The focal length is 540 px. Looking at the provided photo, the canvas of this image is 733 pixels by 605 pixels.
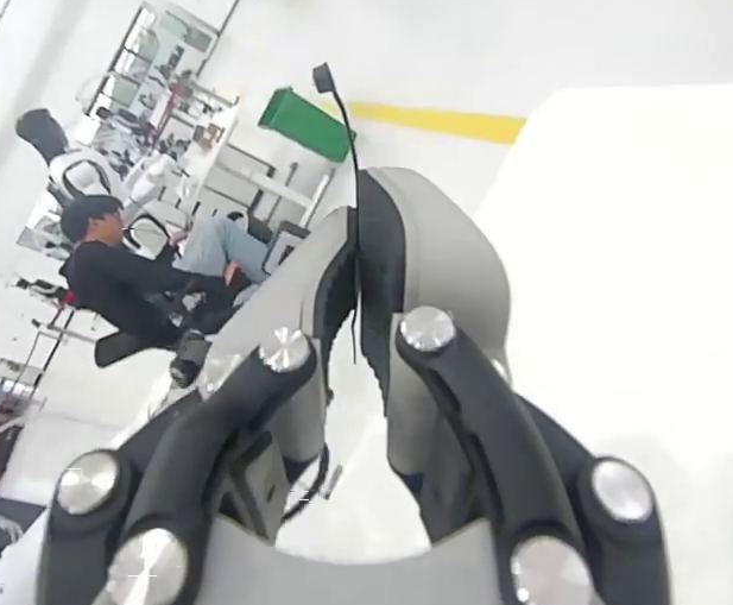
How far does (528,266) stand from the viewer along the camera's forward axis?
0.515 m

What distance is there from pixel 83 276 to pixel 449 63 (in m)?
1.776

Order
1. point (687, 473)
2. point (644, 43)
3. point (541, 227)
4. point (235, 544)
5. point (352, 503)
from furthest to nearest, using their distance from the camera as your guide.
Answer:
point (644, 43) → point (352, 503) → point (541, 227) → point (687, 473) → point (235, 544)

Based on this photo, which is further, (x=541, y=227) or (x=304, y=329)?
(x=541, y=227)

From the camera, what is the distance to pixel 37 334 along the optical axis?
6048mm

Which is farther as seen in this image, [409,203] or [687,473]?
[687,473]

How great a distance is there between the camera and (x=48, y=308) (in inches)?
238.58

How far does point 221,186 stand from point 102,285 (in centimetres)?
135.8

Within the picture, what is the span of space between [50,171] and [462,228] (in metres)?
2.890

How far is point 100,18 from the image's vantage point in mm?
5541

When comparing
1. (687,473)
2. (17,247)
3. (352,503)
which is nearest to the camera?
(687,473)

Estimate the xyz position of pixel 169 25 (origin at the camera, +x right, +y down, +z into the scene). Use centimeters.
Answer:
(-235.5, -330.7, 570.5)

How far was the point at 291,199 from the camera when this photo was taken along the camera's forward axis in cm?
278.2

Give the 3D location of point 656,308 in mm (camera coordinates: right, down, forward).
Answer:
(210, -1, 396)

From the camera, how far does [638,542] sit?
0.235ft

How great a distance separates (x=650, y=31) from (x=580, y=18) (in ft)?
1.040

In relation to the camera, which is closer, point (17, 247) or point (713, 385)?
point (713, 385)

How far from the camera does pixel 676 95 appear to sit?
16.99 inches

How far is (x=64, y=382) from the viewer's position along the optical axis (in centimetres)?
569.1

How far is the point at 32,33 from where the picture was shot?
5356 mm

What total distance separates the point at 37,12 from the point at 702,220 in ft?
23.188

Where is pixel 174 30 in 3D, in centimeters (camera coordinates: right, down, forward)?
(-230.3, -325.8, 572.9)

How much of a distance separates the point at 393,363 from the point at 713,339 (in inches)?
13.75
